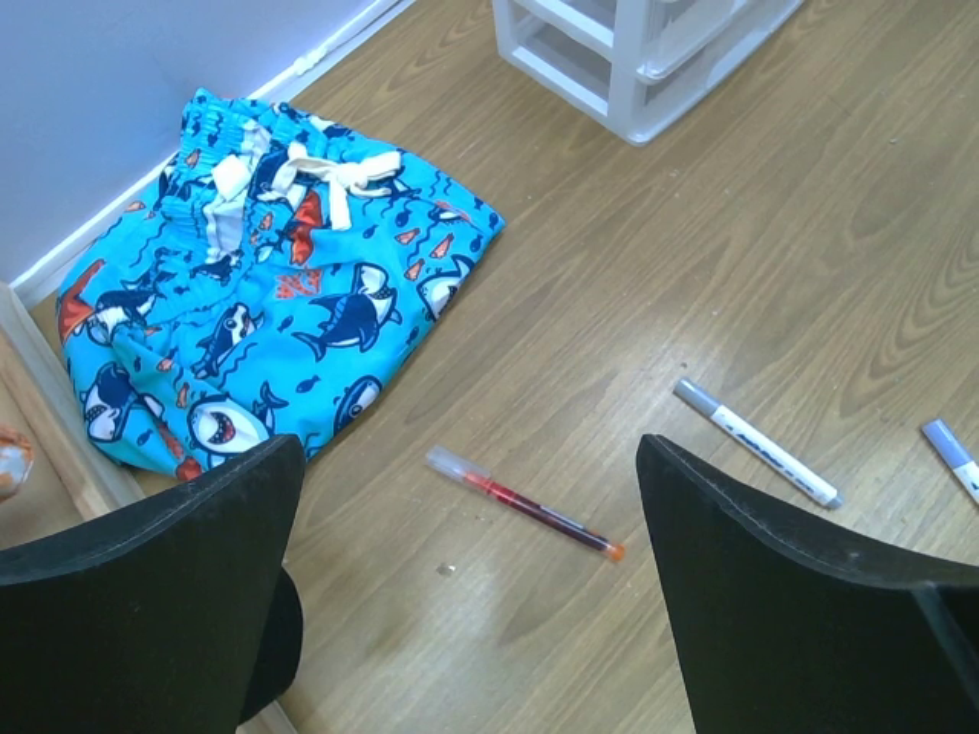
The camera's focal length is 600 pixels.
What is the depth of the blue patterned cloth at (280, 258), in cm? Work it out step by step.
Actual span ≈ 30.0 cm
Endpoints: (135, 466), (365, 137)
Apparent span = sqrt((365 - 135)^2 + (466 - 137)^2) = 401 px
Depth = focal length * actual span / apparent span = 600 * 30.0 / 401 = 44.9 cm
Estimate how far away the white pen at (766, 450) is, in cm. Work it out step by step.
Actual span ≈ 12.2 cm
Endpoints: (678, 382), (838, 505)
Apparent span = sqrt((838 - 678)^2 + (505 - 382)^2) = 202 px
Depth = focal length * actual span / apparent span = 600 * 12.2 / 202 = 36.2 cm
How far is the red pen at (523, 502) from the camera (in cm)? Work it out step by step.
Actual span ≈ 14.2 cm
Endpoints: (428, 453), (623, 555)
Apparent span = sqrt((623 - 428)^2 + (555 - 453)^2) = 220 px
Depth = focal length * actual span / apparent span = 600 * 14.2 / 220 = 38.7 cm
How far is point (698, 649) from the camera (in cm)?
10.9
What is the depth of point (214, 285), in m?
0.460
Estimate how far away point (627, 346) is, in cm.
42.4
